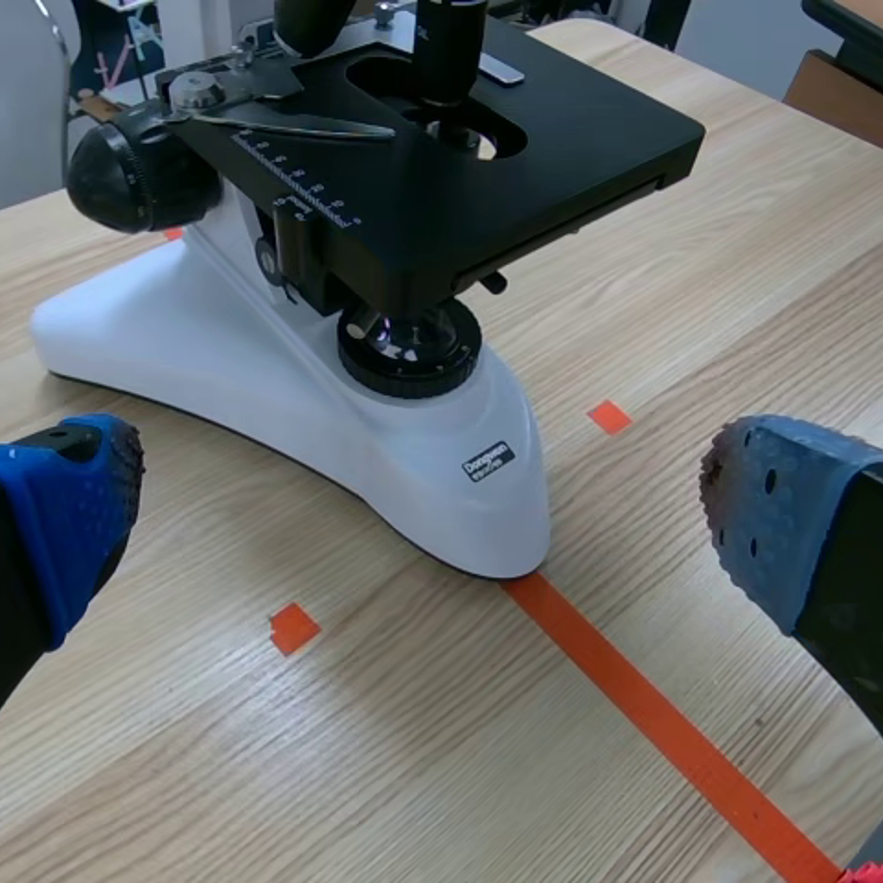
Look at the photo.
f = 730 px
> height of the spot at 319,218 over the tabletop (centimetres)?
18.4cm
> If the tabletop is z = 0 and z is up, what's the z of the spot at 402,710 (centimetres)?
0.0cm
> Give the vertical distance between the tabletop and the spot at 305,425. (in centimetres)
4.6cm
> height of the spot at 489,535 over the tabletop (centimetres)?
3.8cm
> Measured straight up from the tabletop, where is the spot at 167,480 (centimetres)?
0.0cm
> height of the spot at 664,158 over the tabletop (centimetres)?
18.4cm
